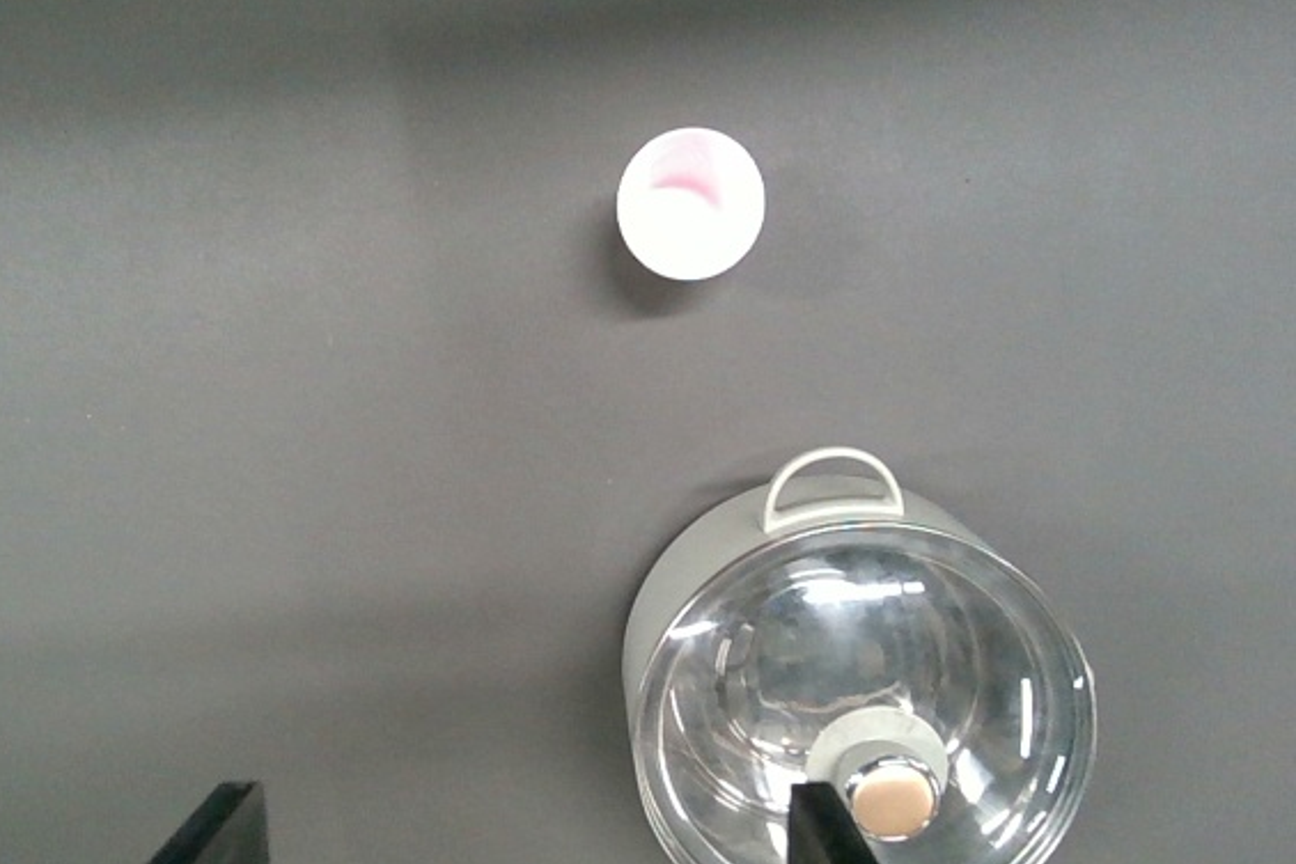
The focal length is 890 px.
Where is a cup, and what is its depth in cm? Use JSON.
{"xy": [689, 202], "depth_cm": 53.8}
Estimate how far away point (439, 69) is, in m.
0.533
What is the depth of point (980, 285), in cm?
54.5
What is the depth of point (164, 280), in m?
0.562
